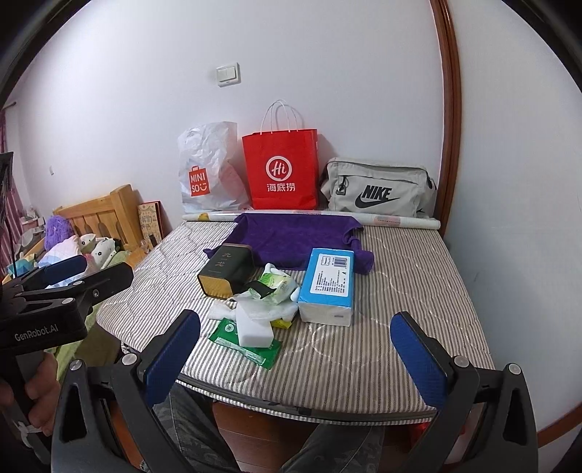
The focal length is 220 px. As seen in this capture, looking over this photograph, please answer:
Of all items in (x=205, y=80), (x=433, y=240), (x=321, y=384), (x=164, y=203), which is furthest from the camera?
(x=164, y=203)

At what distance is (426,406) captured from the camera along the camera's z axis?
228mm

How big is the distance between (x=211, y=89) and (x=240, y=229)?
22.49 inches

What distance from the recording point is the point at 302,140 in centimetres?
62.9

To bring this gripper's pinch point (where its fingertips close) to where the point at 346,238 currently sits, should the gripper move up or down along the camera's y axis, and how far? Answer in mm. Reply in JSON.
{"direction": "up", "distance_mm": 59}

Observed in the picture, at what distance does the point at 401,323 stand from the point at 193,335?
0.343 ft

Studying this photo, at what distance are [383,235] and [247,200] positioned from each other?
48.1 cm

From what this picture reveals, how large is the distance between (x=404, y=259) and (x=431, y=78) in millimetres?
660

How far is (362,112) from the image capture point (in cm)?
64.5

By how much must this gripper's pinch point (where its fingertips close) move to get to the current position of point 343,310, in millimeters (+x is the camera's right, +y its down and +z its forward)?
(76, 65, 218)

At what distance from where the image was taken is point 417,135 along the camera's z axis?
64.8 cm

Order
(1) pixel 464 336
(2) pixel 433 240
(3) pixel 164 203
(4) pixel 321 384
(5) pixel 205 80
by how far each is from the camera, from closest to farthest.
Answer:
(4) pixel 321 384 < (1) pixel 464 336 < (2) pixel 433 240 < (5) pixel 205 80 < (3) pixel 164 203

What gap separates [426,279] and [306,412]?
14.97 inches

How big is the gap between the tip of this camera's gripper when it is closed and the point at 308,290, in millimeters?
251

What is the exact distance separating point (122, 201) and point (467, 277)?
1499 millimetres

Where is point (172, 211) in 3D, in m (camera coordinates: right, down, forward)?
(-0.606, -0.177, 0.977)

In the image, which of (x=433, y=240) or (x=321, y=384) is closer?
(x=321, y=384)

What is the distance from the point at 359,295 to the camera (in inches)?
17.22

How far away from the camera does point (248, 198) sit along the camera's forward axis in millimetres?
789

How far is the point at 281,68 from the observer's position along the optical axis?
0.594 metres

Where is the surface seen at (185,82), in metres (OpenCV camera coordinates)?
(-0.443, -0.658, 0.636)

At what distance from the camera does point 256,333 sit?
322mm

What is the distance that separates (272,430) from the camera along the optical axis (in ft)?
2.176

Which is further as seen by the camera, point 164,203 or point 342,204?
point 164,203

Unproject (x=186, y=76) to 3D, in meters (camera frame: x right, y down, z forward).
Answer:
(-0.439, -0.681, 0.620)

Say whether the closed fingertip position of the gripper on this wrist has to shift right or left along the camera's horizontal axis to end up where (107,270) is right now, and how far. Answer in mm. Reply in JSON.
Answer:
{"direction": "left", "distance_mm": 122}

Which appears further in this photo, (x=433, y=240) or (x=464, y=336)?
(x=433, y=240)
